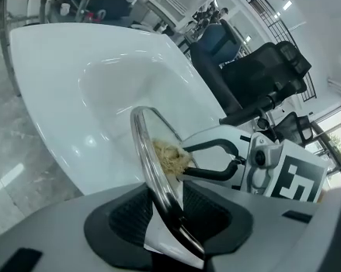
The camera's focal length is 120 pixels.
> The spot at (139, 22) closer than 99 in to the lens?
yes
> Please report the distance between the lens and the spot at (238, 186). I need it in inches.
It's about 5.7 in away.
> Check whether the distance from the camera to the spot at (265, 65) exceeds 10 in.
yes
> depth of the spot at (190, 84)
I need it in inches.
That's 11.4 in.
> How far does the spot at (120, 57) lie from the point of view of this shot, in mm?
Roughly 166 mm from the viewpoint.
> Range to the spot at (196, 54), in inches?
I'd say 22.7 in.
